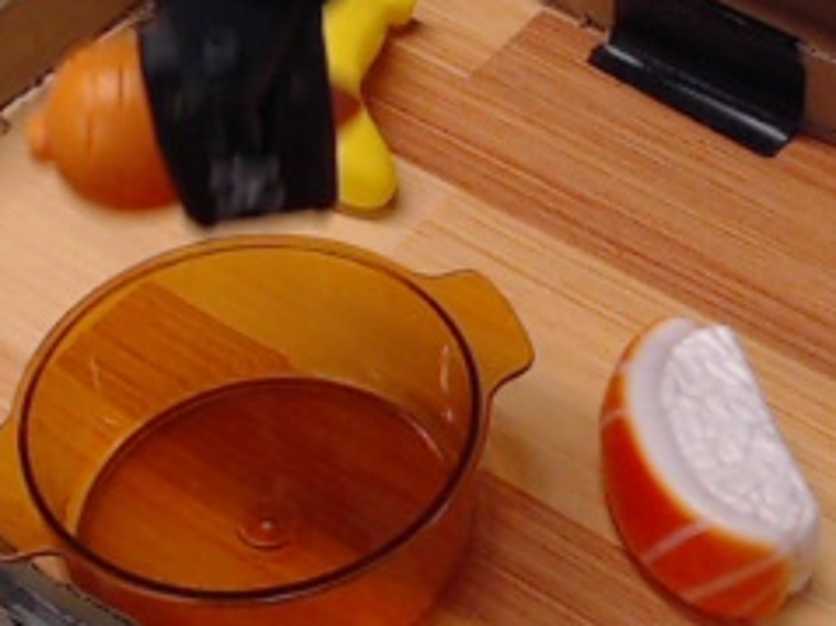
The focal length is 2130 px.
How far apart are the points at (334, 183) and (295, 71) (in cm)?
3.0
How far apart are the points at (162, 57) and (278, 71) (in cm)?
1.9
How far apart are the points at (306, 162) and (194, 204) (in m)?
0.02
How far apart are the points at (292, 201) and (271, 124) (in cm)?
2.9
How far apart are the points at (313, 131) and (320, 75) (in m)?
0.01
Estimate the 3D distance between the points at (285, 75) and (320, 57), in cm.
0.7
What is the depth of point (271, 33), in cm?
31.2
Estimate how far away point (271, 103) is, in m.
0.33
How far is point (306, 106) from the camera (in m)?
0.33
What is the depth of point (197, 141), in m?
0.34
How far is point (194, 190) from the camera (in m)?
0.35
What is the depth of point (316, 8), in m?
0.38
